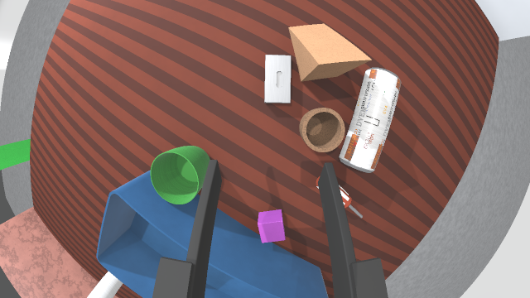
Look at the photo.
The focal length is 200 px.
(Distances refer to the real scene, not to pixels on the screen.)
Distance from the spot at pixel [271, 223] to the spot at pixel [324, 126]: 15.2 centimeters
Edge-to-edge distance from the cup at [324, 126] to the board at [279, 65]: 2.4 centimeters
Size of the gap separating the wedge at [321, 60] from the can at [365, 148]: 3.1 centimeters
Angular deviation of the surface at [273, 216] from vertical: 0°
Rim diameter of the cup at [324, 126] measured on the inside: 4.0 centimeters
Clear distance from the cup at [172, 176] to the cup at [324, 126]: 12.4 centimeters
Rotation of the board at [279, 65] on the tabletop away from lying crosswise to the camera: 89°
